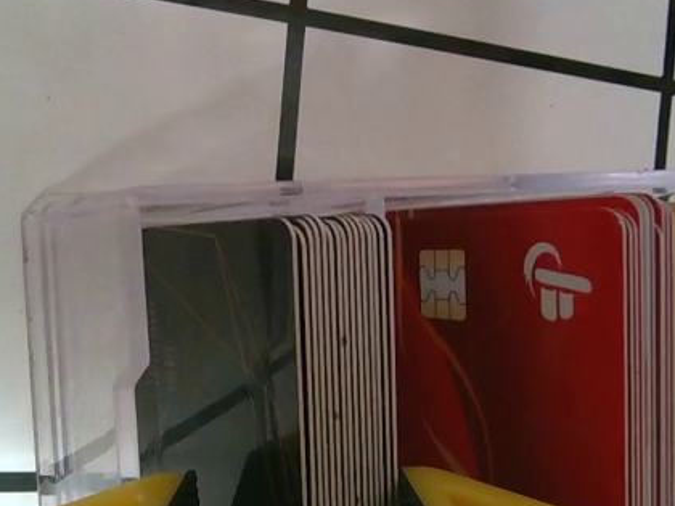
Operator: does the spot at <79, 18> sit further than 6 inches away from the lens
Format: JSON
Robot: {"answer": false}
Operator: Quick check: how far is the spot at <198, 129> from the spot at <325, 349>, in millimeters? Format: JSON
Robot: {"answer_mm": 66}
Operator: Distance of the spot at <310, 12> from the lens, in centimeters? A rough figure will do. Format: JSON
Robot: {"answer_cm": 14}
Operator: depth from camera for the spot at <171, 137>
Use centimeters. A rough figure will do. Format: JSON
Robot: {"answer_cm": 13}
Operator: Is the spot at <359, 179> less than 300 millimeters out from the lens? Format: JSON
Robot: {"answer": true}
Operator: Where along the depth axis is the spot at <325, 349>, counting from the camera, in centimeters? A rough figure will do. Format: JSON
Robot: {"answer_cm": 8}
